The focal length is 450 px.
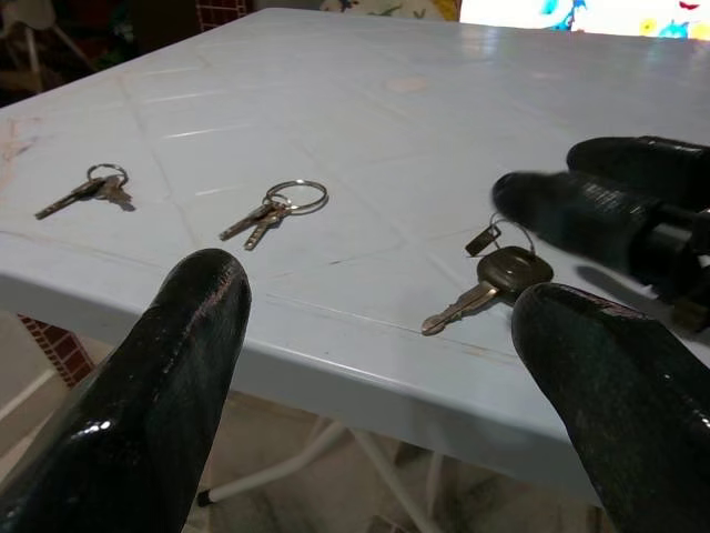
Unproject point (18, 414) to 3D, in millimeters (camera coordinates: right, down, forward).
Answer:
(-695, 307, 924)

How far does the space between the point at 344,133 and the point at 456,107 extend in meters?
0.126

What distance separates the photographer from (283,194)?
0.319 metres

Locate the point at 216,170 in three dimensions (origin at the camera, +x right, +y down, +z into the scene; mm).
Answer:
(-109, -73, 351)

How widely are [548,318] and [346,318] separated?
139 millimetres

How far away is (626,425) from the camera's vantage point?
0.069 meters

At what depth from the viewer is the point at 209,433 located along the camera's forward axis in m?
0.080

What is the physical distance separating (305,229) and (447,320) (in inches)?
4.41

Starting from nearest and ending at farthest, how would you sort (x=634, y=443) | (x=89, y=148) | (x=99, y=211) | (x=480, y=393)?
(x=634, y=443) → (x=480, y=393) → (x=99, y=211) → (x=89, y=148)

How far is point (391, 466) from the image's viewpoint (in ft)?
2.084

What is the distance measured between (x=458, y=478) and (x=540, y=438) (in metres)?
0.783

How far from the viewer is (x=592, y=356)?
78mm

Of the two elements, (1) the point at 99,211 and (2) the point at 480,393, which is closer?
(2) the point at 480,393

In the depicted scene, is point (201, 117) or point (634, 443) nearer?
point (634, 443)

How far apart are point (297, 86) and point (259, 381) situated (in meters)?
0.382

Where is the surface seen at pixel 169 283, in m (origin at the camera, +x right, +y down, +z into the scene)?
(-0.036, 0.004, 0.085)

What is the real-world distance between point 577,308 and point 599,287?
16.9 centimetres

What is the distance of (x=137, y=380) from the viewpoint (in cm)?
6.1

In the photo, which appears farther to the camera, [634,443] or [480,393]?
[480,393]

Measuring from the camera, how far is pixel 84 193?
324 millimetres

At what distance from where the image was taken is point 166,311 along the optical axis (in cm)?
7.5

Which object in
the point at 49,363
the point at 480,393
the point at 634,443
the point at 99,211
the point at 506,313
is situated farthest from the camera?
the point at 49,363

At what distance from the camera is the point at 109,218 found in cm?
30.2
